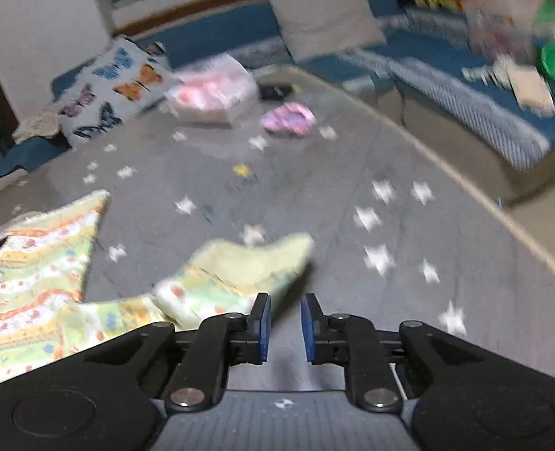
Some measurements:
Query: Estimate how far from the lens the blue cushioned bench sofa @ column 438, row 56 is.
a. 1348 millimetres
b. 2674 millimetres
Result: a. 1348 millimetres
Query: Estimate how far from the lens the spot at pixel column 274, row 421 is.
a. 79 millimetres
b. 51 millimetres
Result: b. 51 millimetres
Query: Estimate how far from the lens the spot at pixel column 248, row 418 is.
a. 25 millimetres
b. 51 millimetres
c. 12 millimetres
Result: b. 51 millimetres
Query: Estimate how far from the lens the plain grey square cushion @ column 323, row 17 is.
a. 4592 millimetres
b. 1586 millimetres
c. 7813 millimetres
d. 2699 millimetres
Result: b. 1586 millimetres
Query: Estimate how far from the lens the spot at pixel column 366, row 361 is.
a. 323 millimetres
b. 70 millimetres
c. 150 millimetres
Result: b. 70 millimetres
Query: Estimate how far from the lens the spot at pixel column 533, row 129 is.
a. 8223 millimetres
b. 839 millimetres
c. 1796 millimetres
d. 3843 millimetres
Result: b. 839 millimetres
